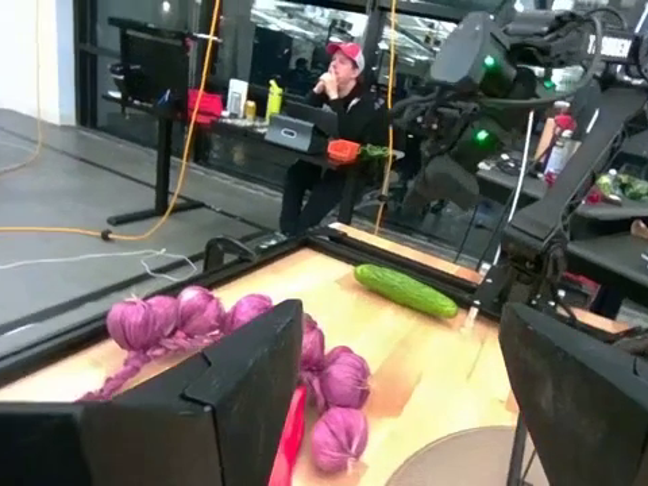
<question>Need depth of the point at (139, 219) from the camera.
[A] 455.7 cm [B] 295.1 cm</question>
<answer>B</answer>
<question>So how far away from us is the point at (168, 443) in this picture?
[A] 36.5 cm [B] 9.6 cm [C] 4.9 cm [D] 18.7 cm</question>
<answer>C</answer>
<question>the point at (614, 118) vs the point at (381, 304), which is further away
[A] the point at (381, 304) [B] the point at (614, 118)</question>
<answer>A</answer>
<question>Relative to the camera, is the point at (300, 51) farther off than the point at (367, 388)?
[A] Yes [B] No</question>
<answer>A</answer>
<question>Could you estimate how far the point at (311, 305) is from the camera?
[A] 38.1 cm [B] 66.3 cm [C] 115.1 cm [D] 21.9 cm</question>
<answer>B</answer>
